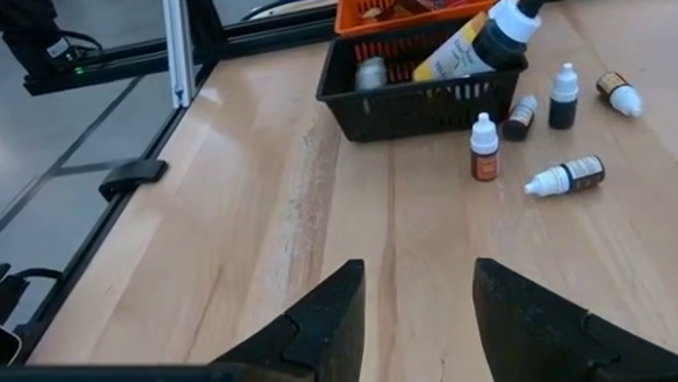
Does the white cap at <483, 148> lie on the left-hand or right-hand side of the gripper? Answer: right
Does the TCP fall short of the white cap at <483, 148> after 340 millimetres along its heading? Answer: No.
